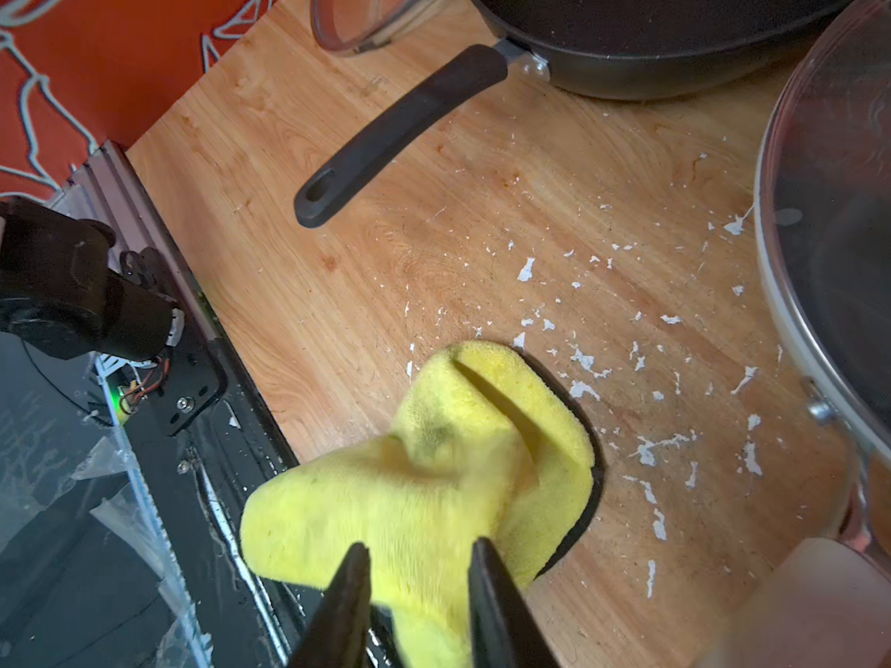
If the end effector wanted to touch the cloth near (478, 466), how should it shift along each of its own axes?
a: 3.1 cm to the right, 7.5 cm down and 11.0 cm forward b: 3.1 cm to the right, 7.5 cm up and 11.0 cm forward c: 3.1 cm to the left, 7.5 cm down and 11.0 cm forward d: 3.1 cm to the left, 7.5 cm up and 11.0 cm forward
a
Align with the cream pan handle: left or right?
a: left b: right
b
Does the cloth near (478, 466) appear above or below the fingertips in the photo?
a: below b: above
b
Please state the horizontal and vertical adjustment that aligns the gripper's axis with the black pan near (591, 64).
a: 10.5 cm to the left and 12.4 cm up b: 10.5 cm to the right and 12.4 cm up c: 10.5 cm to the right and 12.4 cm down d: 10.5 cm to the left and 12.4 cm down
b
